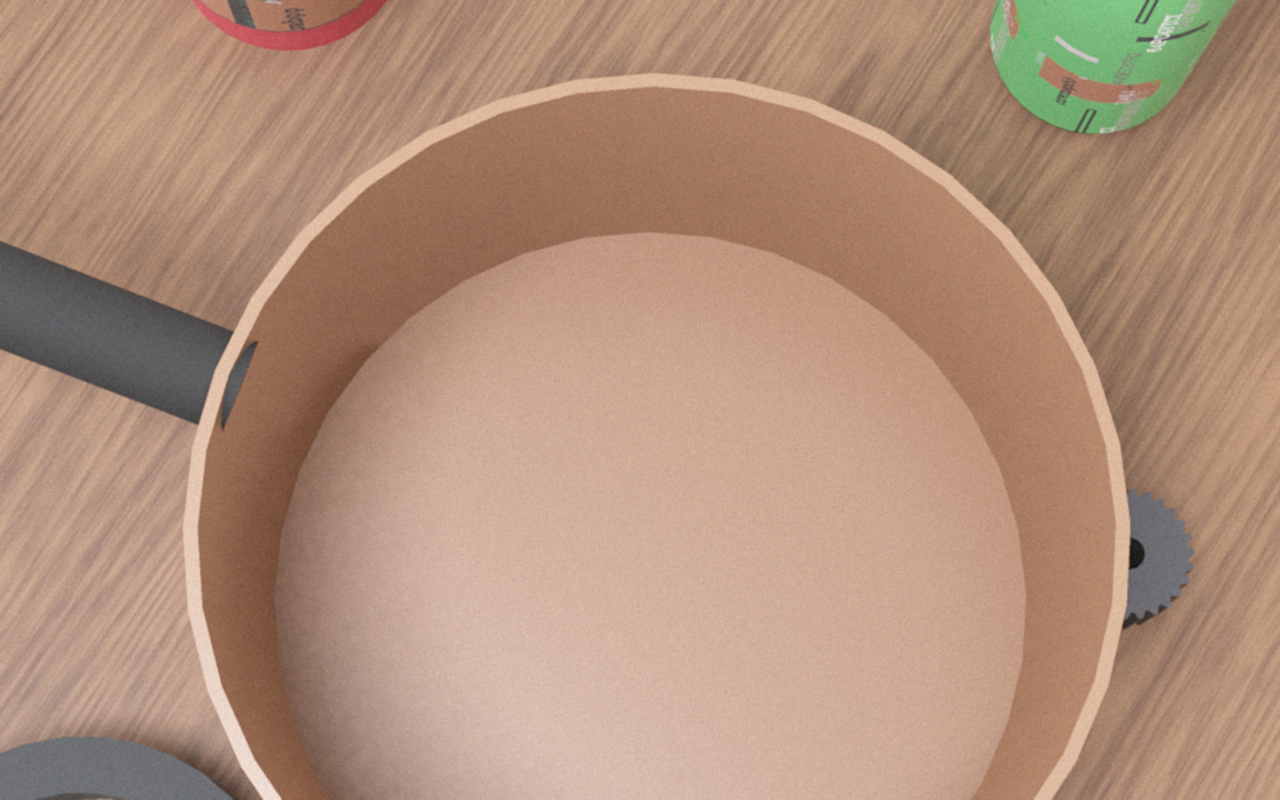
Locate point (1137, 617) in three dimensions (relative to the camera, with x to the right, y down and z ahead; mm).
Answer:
(121, 53, 680)

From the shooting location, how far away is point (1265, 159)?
2.381 ft

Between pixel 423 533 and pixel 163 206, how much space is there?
0.110 m

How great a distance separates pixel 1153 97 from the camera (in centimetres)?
69.9

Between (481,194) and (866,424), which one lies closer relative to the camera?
(481,194)

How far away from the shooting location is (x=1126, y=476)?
0.709m

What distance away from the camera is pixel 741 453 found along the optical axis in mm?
705

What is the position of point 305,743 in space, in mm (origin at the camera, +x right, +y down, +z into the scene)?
(-83, 85, 689)

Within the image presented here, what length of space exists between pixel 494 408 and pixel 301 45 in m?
0.109

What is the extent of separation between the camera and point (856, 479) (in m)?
0.704

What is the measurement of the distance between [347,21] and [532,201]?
85 mm

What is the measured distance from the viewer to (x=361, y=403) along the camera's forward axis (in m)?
0.706

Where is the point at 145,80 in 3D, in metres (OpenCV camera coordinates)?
(-0.129, -0.083, 0.727)

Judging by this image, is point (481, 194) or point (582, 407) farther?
point (582, 407)

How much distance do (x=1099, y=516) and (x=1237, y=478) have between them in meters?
0.116

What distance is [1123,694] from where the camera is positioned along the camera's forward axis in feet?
2.288

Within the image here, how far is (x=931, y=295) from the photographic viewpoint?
670 mm

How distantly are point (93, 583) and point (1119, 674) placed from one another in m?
0.258

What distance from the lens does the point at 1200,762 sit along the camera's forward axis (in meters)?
0.694

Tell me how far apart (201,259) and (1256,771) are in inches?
11.68
